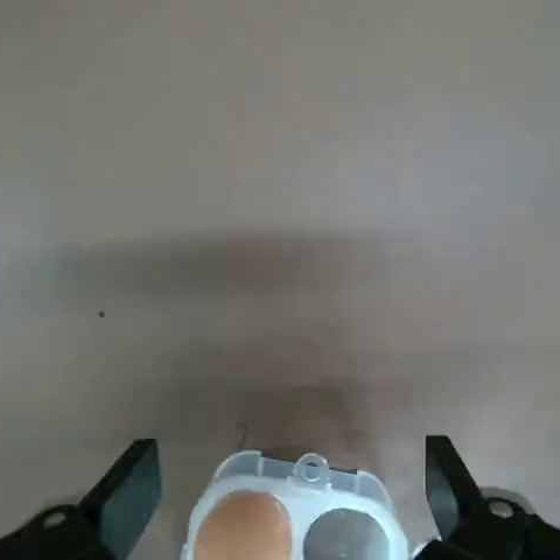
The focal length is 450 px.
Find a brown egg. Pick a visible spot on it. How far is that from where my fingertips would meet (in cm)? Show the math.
Where the fingertips would meet: pixel (296, 440), depth ≈ 15.6 cm
Brown egg: pixel (247, 525), depth ≈ 19.2 cm
Ahead = object depth − fingertip depth = 19.2 − 15.6 = 3.6 cm
Right of the fingertips ≈ -2.3 cm
Down from the fingertips ≈ 5.0 cm
Total distance = √(ahead² + right² + down²) = √(3.6² + (-2.3)² + 5.0²) = 6.6 cm
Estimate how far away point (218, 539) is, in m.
0.191
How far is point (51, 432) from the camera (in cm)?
23.7
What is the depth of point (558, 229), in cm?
22.1
